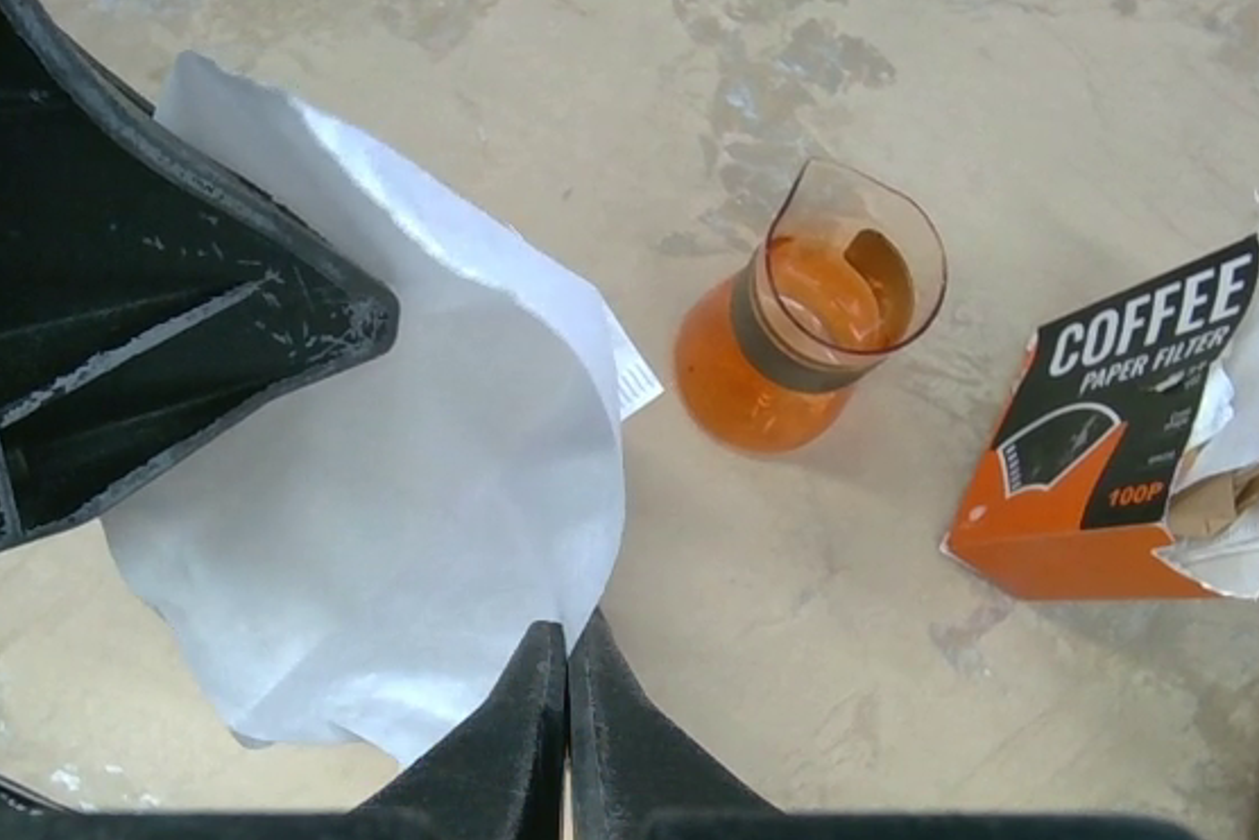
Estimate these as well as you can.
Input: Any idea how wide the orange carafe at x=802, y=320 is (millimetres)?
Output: 60 millimetres
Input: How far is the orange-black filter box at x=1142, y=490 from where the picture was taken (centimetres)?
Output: 37.6 centimetres
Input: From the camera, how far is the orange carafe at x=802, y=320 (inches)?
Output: 15.9 inches
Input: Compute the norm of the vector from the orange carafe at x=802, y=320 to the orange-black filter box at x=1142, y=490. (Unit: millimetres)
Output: 146 millimetres
